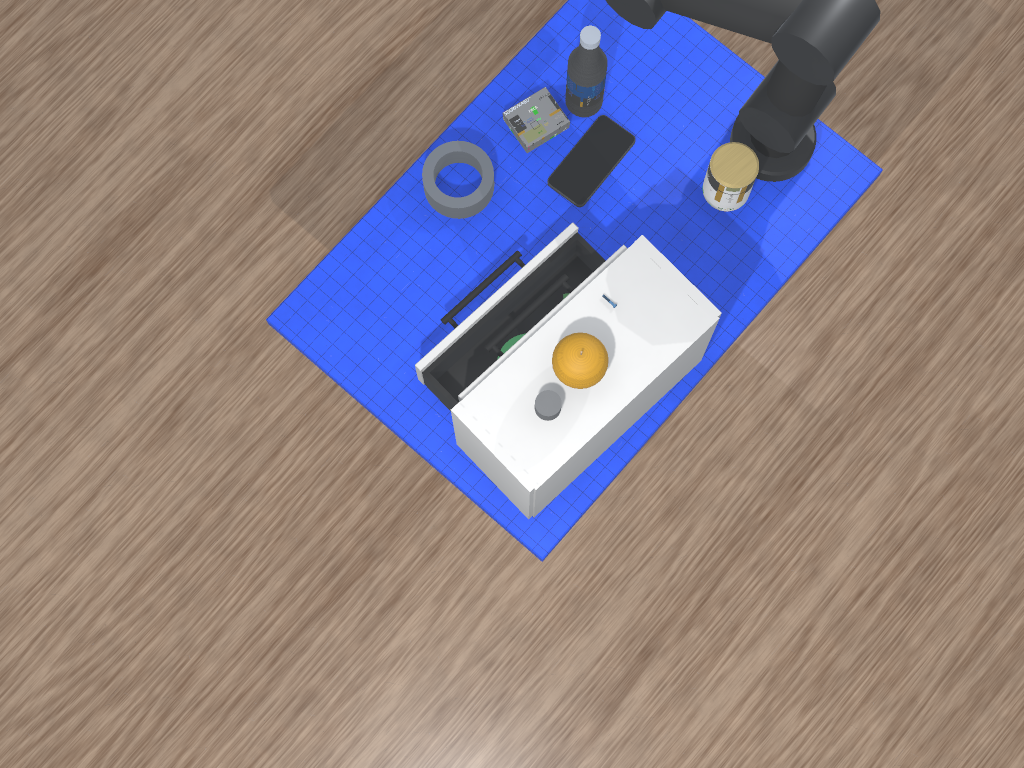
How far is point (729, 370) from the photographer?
10.902ft

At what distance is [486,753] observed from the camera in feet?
10.309

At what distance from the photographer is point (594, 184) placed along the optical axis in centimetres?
255.0

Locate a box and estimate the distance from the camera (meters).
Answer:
(536, 120), 2.556 meters

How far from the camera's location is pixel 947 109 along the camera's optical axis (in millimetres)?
3458

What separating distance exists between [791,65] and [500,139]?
0.552 meters

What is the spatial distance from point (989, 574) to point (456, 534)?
41.67 inches

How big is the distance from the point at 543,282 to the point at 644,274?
0.846ft

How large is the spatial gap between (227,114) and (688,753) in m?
1.627

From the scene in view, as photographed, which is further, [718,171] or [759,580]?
[759,580]

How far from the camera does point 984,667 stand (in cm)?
317.9

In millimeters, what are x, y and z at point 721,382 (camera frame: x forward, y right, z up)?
(3317, 427, 3)

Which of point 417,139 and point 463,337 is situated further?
point 417,139

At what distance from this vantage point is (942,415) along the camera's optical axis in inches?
129.90

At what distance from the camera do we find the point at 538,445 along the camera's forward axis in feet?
7.287

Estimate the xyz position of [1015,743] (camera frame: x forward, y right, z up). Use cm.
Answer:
(314.4, 97.2, -69.4)

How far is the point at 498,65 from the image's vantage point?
11.433 ft
